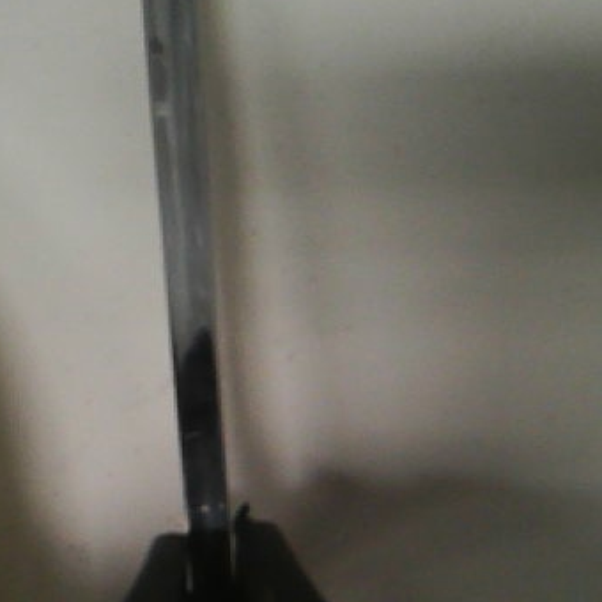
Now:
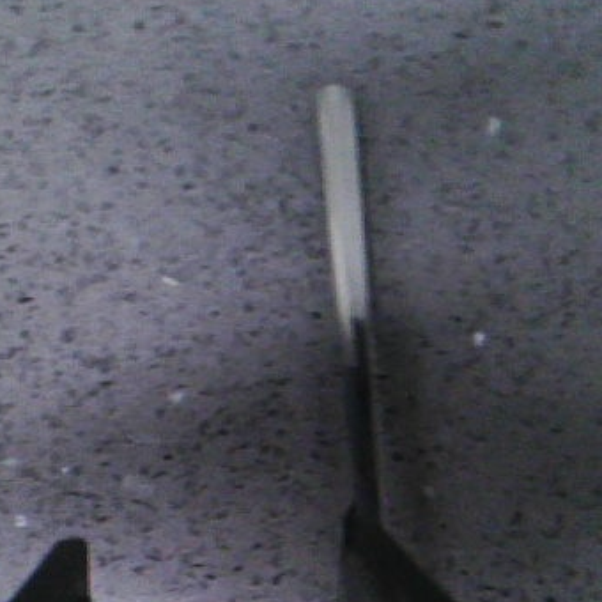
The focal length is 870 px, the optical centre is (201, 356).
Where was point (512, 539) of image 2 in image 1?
out of view
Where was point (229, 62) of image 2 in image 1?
out of view
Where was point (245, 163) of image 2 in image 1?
out of view
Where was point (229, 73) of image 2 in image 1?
out of view
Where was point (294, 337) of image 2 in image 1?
out of view
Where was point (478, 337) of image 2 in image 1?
out of view
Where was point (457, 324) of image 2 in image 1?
out of view
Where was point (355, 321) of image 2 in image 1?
out of view
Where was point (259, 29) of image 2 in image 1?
out of view
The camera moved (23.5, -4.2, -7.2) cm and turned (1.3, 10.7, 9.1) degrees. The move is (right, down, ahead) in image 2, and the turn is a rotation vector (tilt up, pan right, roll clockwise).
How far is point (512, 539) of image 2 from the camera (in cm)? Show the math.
Same point in image 1: out of view, so can't triangulate
Depth by eye ≈ 20.3 cm
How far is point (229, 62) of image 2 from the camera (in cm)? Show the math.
Same point in image 1: out of view, so can't triangulate
Depth by eye ≈ 21.3 cm
